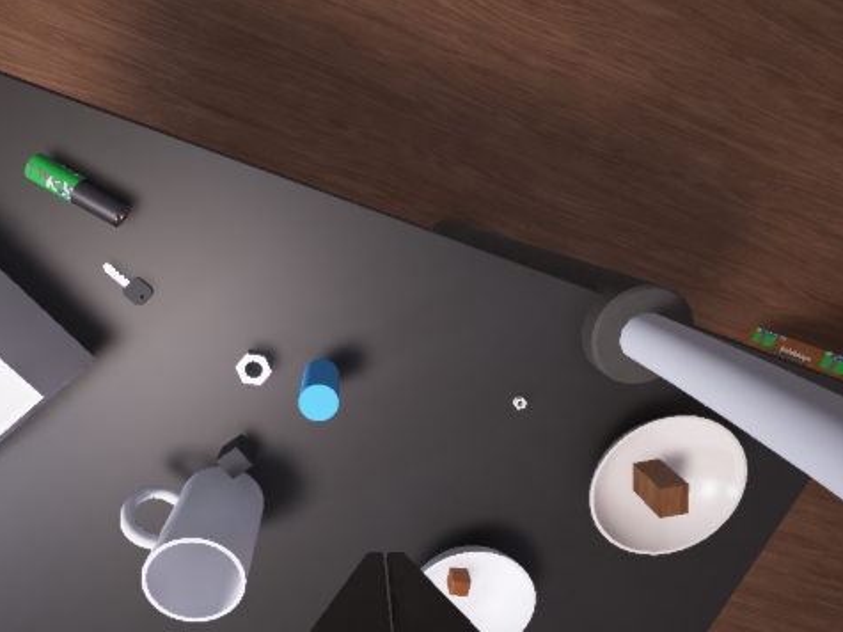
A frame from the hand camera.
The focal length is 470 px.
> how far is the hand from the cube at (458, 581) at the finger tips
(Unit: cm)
37.4 cm
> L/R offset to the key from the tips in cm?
18.9 cm to the left
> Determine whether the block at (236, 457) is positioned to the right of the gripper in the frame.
No
